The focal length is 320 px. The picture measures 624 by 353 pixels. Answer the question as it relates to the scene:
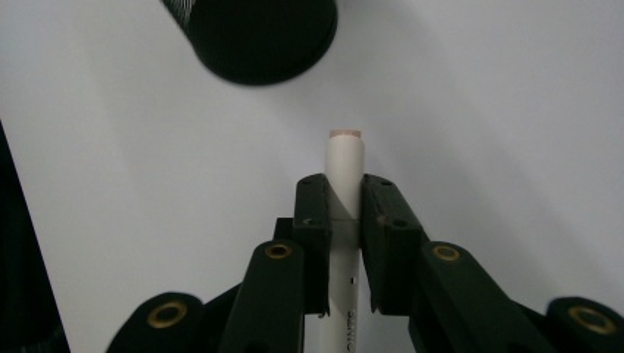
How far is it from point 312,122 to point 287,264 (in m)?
0.109

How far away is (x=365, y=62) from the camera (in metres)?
0.168

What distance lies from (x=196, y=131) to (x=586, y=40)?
0.203 meters

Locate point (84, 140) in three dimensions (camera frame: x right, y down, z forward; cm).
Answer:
(-12.3, -1.9, 17.3)

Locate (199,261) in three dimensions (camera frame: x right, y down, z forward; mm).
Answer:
(-53, 40, 150)

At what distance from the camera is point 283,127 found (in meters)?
0.163

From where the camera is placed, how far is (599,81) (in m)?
0.153

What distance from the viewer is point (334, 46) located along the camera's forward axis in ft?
0.565

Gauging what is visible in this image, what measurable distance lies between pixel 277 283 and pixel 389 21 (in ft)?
0.533

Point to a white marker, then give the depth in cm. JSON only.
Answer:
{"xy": [343, 166], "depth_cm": 9.5}

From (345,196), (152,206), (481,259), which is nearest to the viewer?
(345,196)

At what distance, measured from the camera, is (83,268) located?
0.154m

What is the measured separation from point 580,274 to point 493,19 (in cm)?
12.9

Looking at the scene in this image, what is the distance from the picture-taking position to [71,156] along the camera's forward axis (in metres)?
0.171

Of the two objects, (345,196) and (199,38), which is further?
(199,38)

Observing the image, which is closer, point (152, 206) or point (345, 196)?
point (345, 196)

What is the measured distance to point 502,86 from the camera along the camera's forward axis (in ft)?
0.517

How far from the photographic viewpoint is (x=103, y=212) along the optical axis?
16.1 cm
